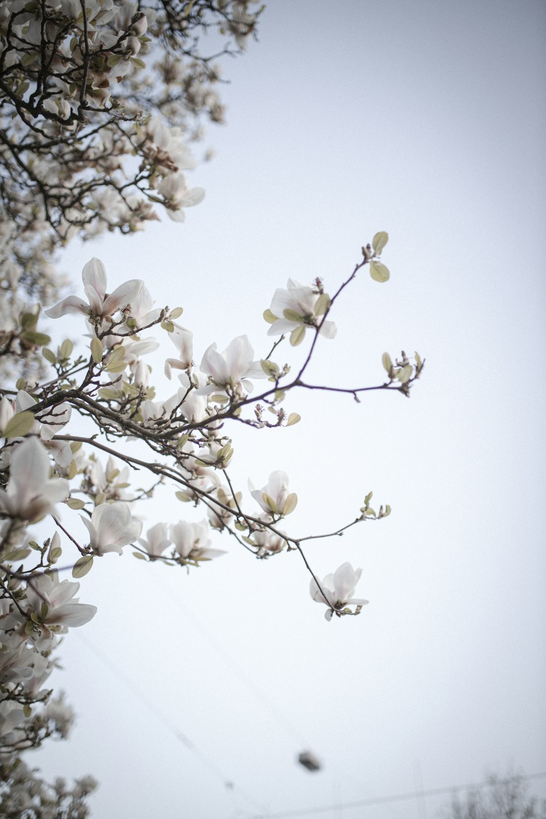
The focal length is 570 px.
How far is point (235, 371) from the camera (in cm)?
77.8
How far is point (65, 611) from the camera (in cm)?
69.8
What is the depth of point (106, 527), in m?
0.731
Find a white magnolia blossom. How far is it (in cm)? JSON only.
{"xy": [98, 295], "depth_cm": 74.9}
